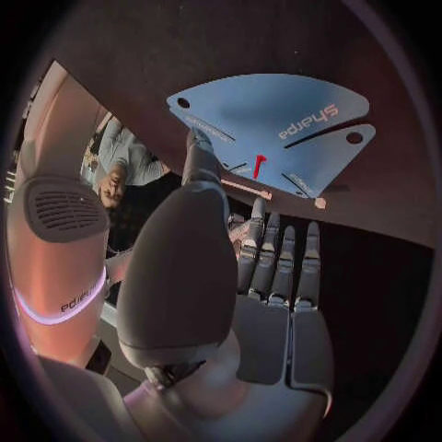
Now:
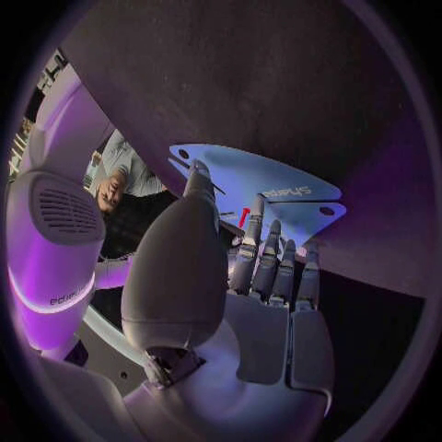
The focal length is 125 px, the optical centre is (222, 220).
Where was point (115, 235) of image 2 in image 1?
[124, 231]
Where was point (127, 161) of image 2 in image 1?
[125, 153]
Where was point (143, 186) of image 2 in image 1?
[144, 174]
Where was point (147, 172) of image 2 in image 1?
[147, 158]
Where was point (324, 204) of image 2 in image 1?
[351, 129]
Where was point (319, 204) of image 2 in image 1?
[345, 131]
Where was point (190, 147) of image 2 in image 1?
[191, 92]
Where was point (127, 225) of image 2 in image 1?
[134, 217]
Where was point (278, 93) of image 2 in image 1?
out of view
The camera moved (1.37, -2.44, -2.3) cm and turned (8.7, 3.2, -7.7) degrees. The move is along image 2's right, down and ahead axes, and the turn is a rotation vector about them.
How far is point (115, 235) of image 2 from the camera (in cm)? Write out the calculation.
In image 1: (124, 231)
Lens distortion: too large to triangulate
Depth ~ 119.7 cm
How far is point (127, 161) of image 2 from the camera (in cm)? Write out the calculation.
In image 1: (125, 153)
Lens distortion: too large to triangulate
Depth ~ 70.2 cm
